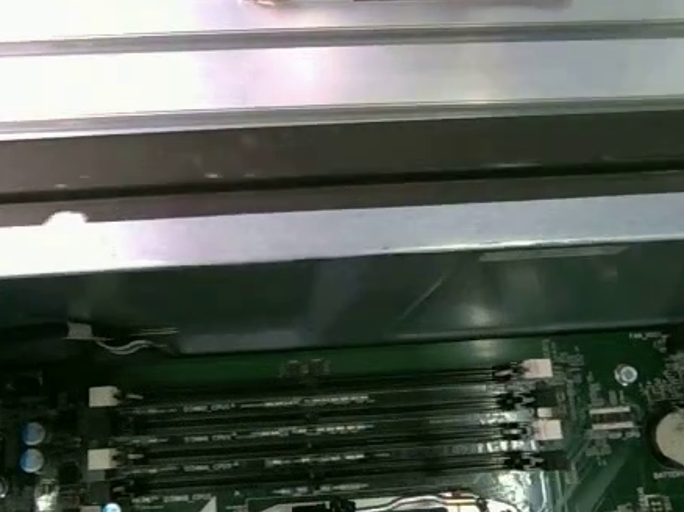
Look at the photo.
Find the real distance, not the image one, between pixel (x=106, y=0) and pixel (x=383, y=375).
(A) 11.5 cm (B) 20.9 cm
B
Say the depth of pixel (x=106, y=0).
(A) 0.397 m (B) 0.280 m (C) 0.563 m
B
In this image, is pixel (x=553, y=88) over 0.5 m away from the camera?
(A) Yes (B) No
B
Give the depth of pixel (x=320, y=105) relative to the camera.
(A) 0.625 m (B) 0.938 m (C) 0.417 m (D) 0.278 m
D
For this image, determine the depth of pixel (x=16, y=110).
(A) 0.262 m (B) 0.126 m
A
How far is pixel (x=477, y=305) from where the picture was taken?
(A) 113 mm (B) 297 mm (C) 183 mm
C
